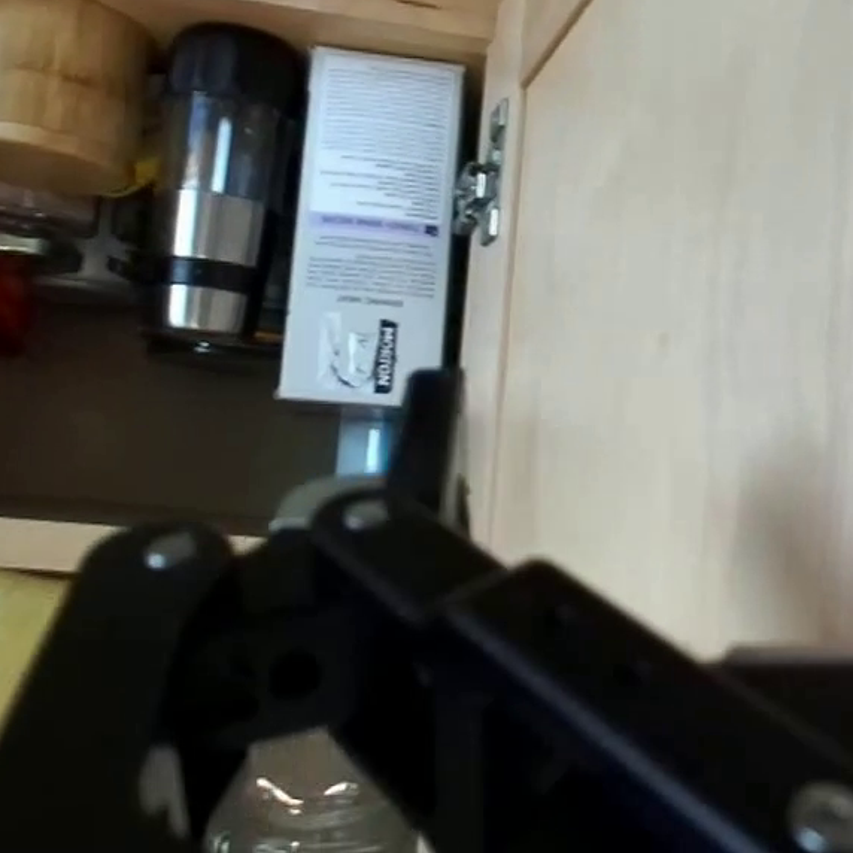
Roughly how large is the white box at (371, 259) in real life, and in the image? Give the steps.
True span ≈ 16.2 cm
Edges: (356, 405), (392, 57)
Span in pixels = √((392 - 356)² + (405 - 57)²) = 350 px
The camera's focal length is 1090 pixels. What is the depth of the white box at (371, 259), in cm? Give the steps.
Distance = focal length × true span / span in pixels = 1090 × 16.2 / 350 = 50.5 cm
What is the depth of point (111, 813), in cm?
7.7
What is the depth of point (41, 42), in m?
0.466
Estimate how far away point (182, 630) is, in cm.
9.6
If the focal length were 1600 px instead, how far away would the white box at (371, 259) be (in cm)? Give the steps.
Distance = focal length × true span / span in pixels = 1600 × 16.2 / 350 = 74.1 cm
